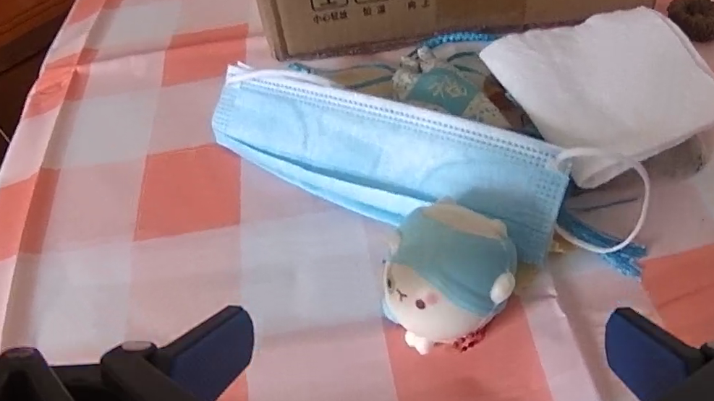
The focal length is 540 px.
(1) Edge to edge, how wide is the plush toy at x=448, y=269 in centimeters?
Solution: 4.3
(2) Work out how far the plush toy at x=448, y=269 is from the desk at x=146, y=161. Give it in centimeters.
Solution: 18.3
(3) Work out how far the patterned pouch at x=436, y=92 is from the camera's viewpoint. Give it in centimeters.
Solution: 25.0
